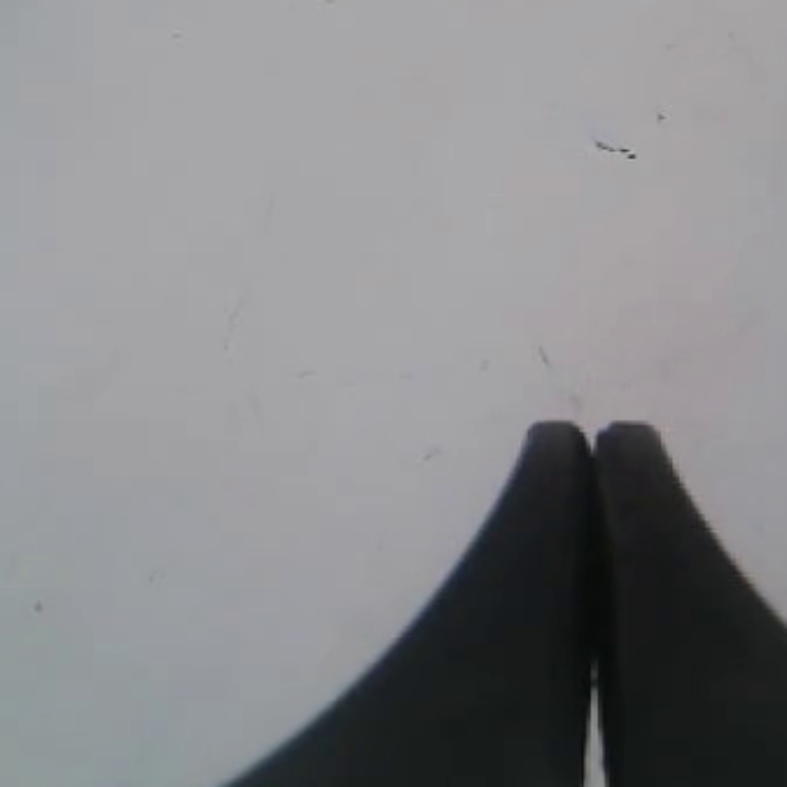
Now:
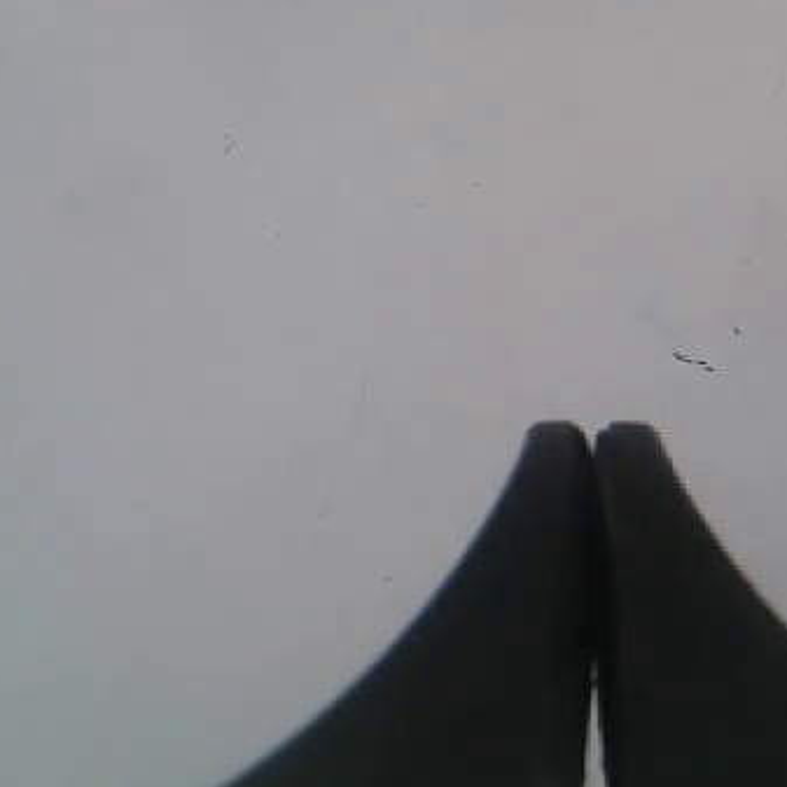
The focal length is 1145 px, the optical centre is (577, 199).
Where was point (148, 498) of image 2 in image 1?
[52, 311]
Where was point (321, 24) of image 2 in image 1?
out of view
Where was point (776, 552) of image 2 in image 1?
[698, 335]
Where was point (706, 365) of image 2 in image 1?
[629, 156]
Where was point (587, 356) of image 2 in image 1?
[506, 151]
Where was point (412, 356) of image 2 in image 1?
[323, 159]
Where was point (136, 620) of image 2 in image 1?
[45, 430]
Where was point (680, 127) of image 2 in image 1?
out of view
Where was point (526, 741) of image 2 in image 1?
on the gripper
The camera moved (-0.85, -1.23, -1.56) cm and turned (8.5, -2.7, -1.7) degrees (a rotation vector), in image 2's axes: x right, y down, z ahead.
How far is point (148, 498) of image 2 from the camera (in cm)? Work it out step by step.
Match in image 1: (52, 311)
Lens distortion: small
With the camera's turn undone = (52, 311) rotated by (-8.5, 2.7, 1.7) degrees = (98, 467)
Parallax in x = 98 - 148 = -50 px
Pixels from centre = 98 - 577 = -479 px
Depth = (focal length * move right - pixels from centre * move ahead) / parallax = (1145 * (-0.85) - (-479) * (-1.56)) / (-50) = (-973.25 - 747.24) / (-50) = -1720.49 / (-50) = 34.4 cm
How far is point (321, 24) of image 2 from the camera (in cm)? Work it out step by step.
Match in image 1: out of view, so can't triangulate
Depth by eye ≈ 56.9 cm
